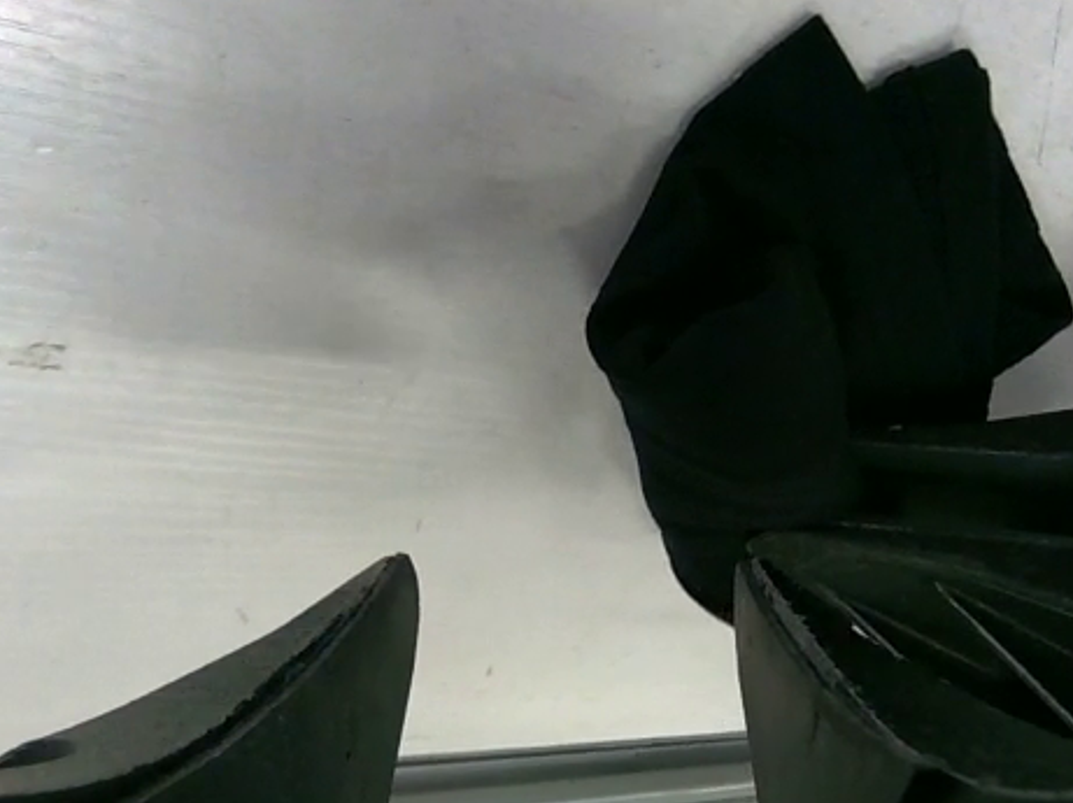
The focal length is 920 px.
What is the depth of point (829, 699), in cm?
8.8
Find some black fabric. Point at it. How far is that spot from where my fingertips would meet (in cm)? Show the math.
Where the fingertips would meet: at (578, 574), depth ≈ 14.9 cm
Black fabric: at (834, 271), depth ≈ 17.4 cm
Forward = object depth − fingertip depth = 17.4 − 14.9 = 2.5 cm
Right of the fingertips ≈ 4.8 cm
Down from the fingertips ≈ -5.5 cm
Total distance = √(forward² + right² + down²) = √(2.5² + 4.8² + (-5.5)²) = 7.7 cm
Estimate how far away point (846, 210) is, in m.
0.169
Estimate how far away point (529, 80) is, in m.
0.151
